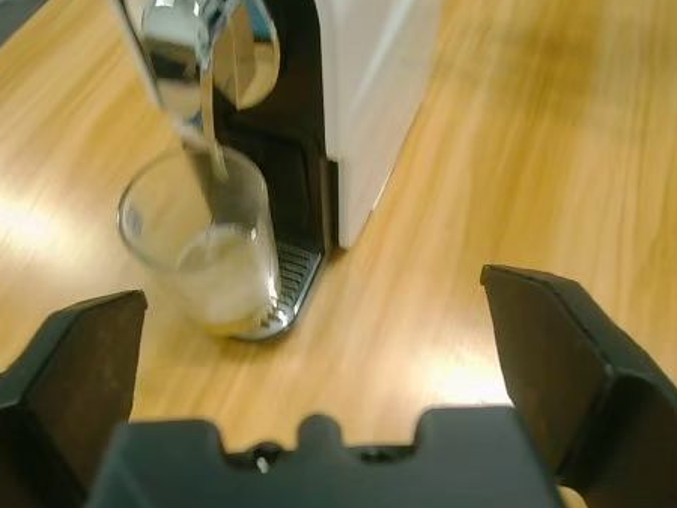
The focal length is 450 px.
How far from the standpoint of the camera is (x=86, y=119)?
407mm

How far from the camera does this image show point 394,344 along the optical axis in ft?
0.96

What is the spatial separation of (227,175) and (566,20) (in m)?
0.40

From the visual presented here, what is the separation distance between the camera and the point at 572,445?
0.274 ft

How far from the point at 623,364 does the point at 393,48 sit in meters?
0.22

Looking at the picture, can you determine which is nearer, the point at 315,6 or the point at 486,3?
the point at 315,6

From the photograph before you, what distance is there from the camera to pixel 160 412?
0.27 metres

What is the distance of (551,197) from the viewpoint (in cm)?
35.7

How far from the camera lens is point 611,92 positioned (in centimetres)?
41.9

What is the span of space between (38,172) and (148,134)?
9.6 centimetres

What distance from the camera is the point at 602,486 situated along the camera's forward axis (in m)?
0.08

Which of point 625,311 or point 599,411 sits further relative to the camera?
point 625,311

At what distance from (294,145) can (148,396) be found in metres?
0.18

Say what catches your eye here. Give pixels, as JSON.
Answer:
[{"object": "glass", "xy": [202, 241]}]

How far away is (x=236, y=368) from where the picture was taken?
11.06 inches

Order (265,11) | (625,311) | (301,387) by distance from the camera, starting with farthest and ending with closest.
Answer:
(625,311) > (301,387) > (265,11)

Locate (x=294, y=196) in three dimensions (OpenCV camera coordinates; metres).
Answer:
(-0.025, -0.032, 0.258)

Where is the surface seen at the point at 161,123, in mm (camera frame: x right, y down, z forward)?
(-154, -112, 403)
